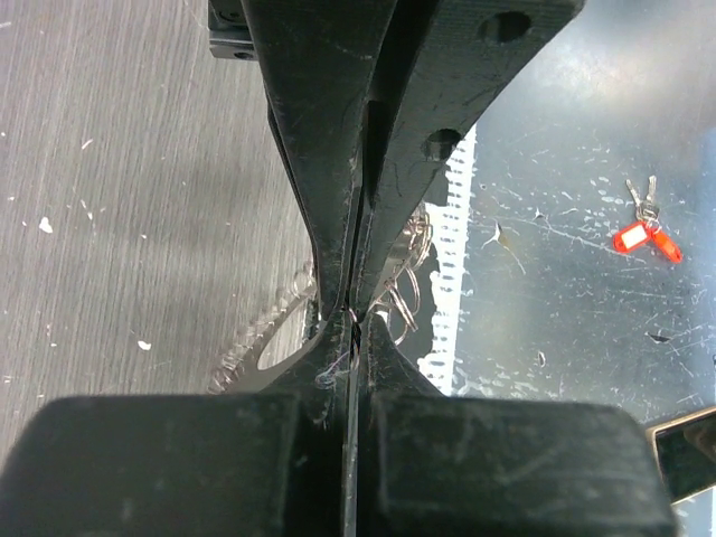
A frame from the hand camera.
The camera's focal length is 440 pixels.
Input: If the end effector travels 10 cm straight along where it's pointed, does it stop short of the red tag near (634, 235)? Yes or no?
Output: yes
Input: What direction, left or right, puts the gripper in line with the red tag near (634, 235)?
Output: right
